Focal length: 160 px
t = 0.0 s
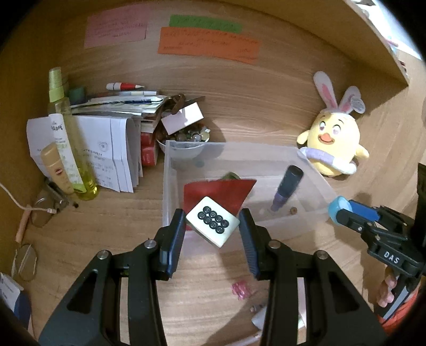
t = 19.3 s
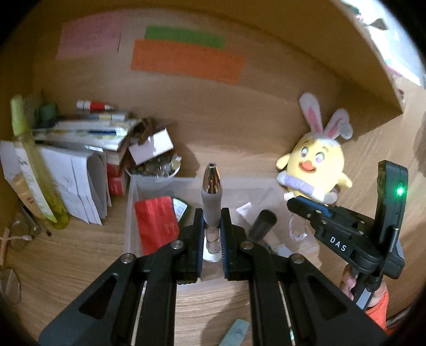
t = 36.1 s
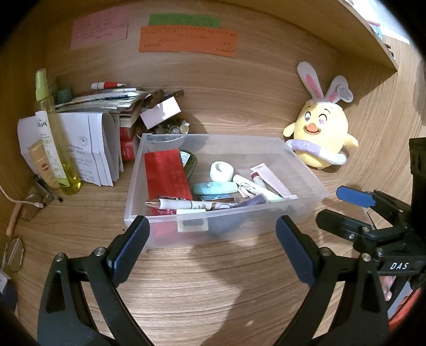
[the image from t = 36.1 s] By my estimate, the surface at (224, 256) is 18.7 cm from the camera.
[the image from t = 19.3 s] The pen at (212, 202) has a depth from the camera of 9.2 cm.
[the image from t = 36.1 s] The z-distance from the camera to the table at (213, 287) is 15.3 cm.
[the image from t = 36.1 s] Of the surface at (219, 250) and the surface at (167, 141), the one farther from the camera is the surface at (167, 141).
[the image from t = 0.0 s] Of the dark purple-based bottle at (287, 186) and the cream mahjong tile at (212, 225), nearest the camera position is the cream mahjong tile.
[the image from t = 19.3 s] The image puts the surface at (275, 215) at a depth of 20.2 cm.
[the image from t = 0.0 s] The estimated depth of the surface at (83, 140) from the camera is 18.4 cm.
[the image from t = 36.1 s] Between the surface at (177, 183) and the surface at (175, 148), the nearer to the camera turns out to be the surface at (177, 183).
